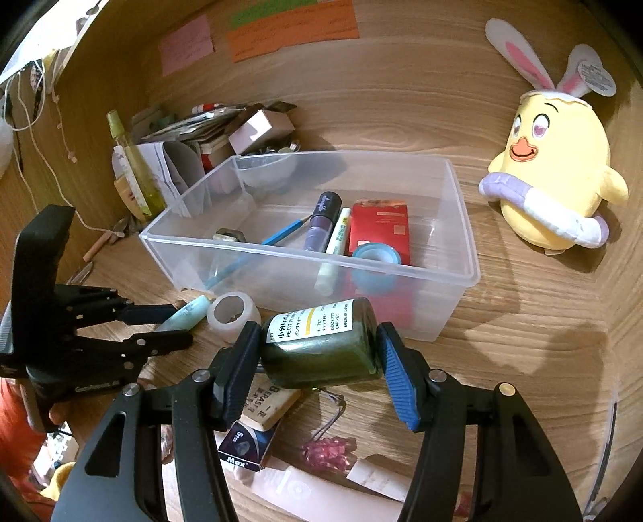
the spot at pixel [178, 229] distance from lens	8.7 inches
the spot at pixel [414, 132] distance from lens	11.4 inches
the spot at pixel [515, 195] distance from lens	6.3 inches
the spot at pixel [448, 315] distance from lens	5.2 inches
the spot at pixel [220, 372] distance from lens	3.0 inches
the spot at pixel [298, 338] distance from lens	4.2 inches
